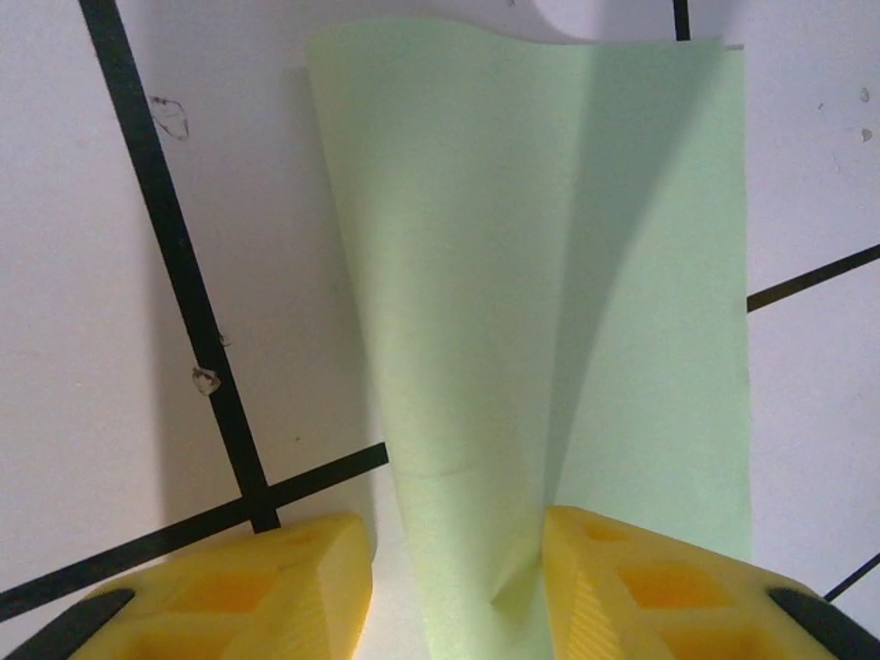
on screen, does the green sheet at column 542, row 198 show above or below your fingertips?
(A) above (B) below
(A)
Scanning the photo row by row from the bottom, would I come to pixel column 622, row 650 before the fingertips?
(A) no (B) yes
(B)
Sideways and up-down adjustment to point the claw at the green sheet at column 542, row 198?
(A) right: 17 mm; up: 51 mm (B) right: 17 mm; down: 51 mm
(A)
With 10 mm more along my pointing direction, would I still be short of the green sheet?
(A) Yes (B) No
(A)
